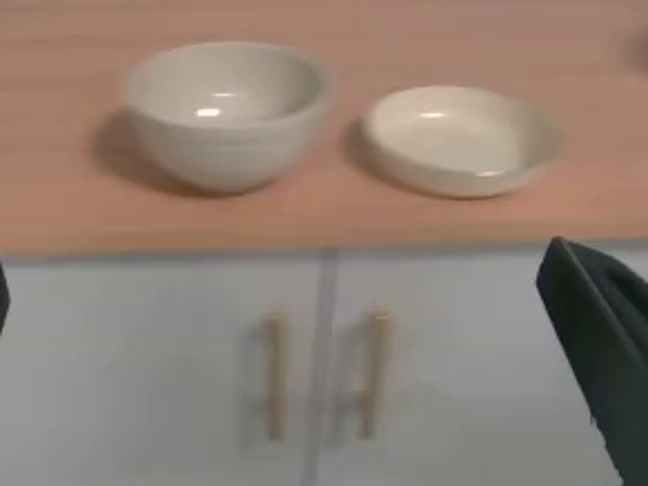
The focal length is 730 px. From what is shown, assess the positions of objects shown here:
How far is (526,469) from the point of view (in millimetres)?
715

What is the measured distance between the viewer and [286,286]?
1.744 ft

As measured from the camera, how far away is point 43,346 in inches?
21.15

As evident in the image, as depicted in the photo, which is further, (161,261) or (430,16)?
(430,16)

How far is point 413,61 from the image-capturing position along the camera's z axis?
0.735 meters

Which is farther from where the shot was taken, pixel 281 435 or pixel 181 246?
pixel 281 435

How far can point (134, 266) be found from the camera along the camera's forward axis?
1.636ft

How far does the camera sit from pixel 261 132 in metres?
0.449

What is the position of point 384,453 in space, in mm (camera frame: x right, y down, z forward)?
(55, 196, 676)

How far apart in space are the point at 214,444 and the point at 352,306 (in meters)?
0.202

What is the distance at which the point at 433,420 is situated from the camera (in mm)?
652

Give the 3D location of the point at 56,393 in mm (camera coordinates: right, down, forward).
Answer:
(-222, 125, 574)

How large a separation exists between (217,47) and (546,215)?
0.876ft

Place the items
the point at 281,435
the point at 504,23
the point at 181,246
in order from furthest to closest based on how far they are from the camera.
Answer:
the point at 504,23 > the point at 281,435 > the point at 181,246

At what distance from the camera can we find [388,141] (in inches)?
22.70

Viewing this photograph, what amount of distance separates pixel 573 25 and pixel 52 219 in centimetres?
61.8

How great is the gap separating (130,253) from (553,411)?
0.401 metres

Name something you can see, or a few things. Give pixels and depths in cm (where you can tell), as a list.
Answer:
- shallow cream dish (462, 137): 60.6 cm
- deep cream bowl (223, 110)
